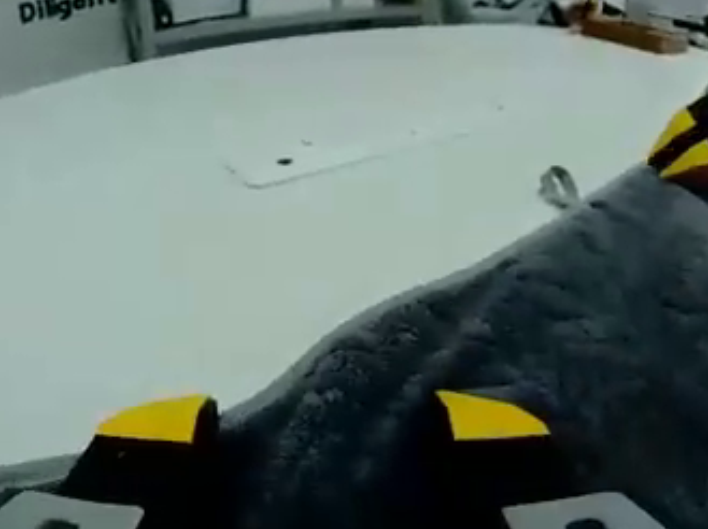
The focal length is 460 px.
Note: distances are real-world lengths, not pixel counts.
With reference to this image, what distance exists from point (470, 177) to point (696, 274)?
145 mm

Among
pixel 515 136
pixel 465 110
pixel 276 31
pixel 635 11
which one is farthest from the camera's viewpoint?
pixel 635 11

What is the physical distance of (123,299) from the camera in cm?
17.2

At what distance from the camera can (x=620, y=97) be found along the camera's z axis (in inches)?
17.62

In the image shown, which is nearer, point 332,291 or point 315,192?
point 332,291

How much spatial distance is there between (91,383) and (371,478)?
0.098 metres

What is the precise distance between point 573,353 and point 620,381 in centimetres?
2.0

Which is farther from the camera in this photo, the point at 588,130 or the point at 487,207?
the point at 588,130

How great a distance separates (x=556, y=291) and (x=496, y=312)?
0.031m

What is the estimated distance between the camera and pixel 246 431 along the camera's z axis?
0.378 feet

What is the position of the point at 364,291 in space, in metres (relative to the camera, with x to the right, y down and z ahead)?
(0.004, 0.011, 0.180)

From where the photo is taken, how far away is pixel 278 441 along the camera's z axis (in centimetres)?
11.3

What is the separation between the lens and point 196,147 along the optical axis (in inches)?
12.41

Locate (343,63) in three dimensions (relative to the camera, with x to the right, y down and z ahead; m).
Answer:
(-0.012, -0.266, 0.567)

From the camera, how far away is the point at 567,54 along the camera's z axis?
69.0 centimetres

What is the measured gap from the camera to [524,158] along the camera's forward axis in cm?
29.0

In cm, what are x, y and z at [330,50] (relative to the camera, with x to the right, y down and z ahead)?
(-3.4, -33.4, 66.2)

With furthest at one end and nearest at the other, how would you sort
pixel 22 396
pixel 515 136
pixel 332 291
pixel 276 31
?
1. pixel 276 31
2. pixel 515 136
3. pixel 332 291
4. pixel 22 396

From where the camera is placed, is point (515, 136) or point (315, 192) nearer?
point (315, 192)

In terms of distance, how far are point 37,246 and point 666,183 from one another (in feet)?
1.241

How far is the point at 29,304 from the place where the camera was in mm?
164

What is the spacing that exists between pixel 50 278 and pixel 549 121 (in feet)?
1.266

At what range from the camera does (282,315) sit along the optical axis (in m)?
0.169
